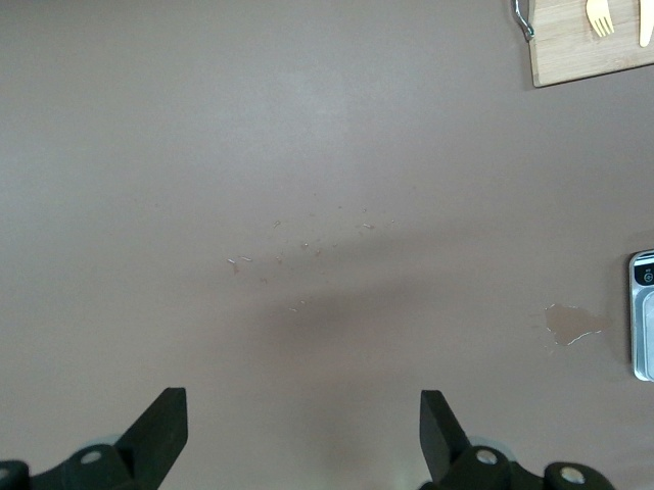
Along the camera's viewing axis, pixel <179, 247> is 22.5 inches out.
The estimated depth of pixel <15, 109> from the camera is 21.0 inches.
Pixel <277, 148> lies at roughly 21.4 inches from the camera.
